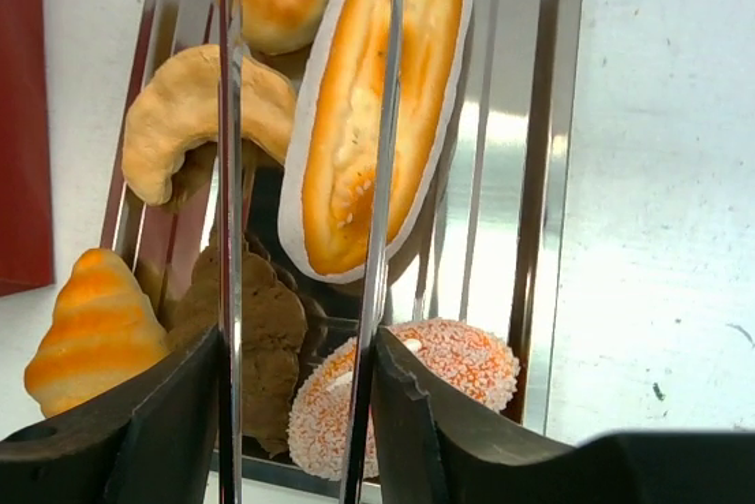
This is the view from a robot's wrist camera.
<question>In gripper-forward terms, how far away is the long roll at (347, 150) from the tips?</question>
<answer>~11.9 centimetres</answer>
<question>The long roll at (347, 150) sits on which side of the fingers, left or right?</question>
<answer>right</answer>
